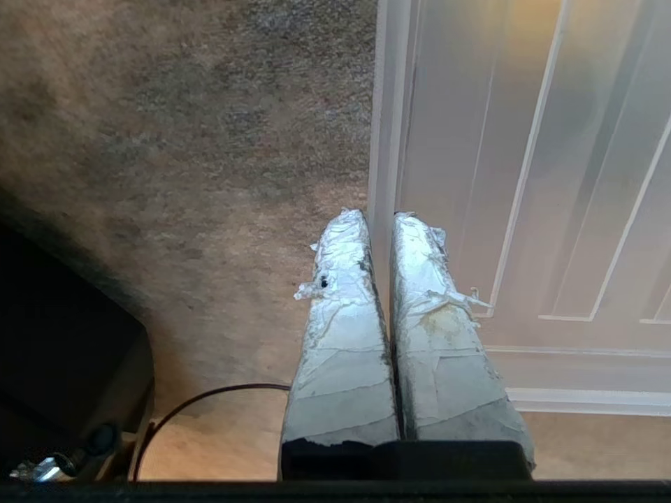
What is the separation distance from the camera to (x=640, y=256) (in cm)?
23.5

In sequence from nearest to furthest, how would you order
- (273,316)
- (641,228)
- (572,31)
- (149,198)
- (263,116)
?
(572,31)
(641,228)
(263,116)
(149,198)
(273,316)

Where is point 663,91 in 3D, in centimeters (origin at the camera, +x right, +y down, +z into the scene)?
(14.3, -6.9, 19.3)

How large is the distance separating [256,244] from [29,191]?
0.19m

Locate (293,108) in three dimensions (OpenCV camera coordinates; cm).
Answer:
(-2.4, -8.4, 26.4)

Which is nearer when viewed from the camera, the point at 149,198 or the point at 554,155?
the point at 554,155

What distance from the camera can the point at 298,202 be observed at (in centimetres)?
31.3

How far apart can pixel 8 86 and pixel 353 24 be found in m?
0.23

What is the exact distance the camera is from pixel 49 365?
355mm

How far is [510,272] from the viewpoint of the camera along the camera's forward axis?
0.26 metres

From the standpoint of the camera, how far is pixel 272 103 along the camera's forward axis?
0.867 feet

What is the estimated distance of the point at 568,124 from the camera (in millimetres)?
204

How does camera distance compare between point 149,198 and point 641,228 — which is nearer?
point 641,228

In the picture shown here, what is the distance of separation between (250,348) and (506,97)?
0.35m

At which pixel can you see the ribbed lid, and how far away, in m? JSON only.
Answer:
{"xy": [588, 175], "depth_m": 0.215}

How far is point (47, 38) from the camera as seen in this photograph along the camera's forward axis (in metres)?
0.27

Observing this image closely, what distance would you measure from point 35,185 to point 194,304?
0.16m

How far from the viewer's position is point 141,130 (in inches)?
11.74
